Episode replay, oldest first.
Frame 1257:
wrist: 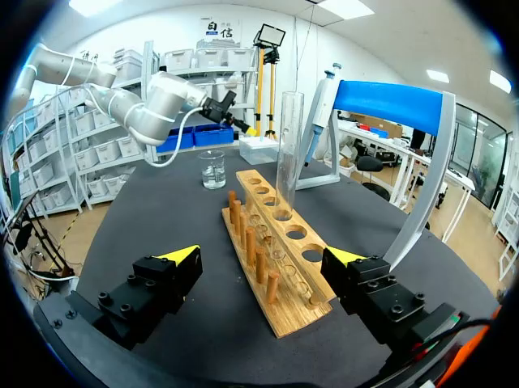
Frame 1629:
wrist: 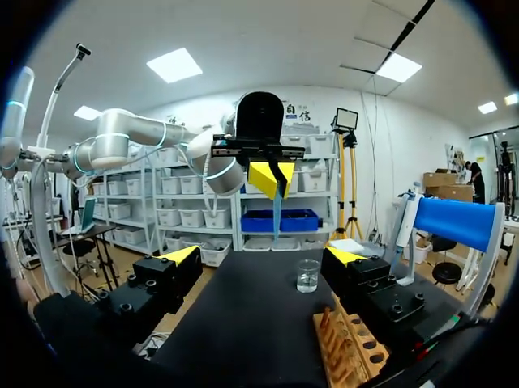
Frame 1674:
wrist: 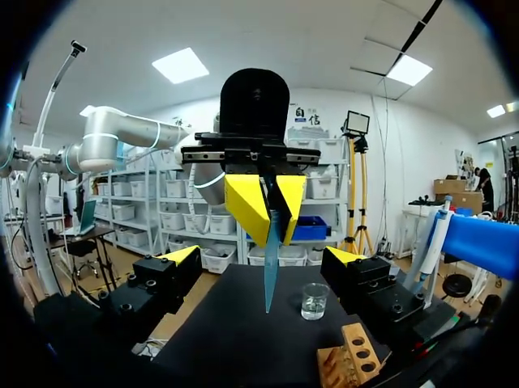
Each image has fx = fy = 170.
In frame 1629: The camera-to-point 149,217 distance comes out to 2.330 meters.
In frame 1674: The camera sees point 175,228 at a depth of 1.938 meters.
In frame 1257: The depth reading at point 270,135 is 2.025 meters.
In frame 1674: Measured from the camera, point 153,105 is 2.439 meters away.
